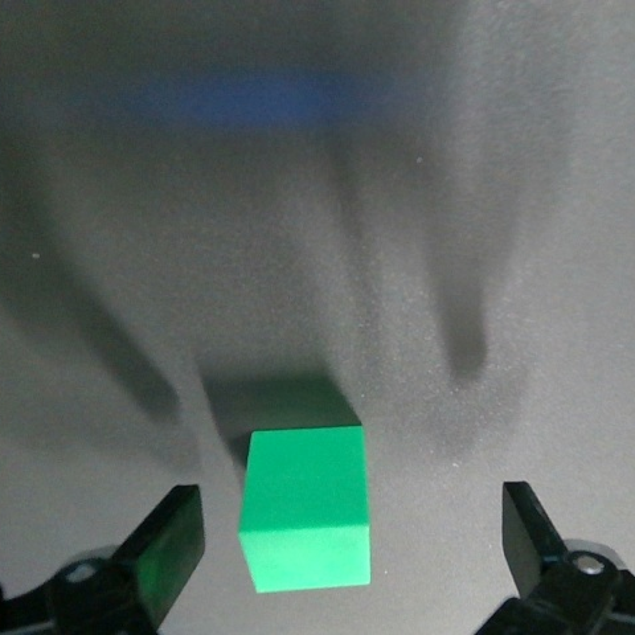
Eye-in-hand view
Determine the left-right offset of the green cube from the fingertips. Give it in cm. Round it.
Answer: Left 1 centimetre
What depth would a depth sensor at the camera report for the green cube?
(A) 28 centimetres (B) 13 centimetres
Answer: (B) 13 centimetres
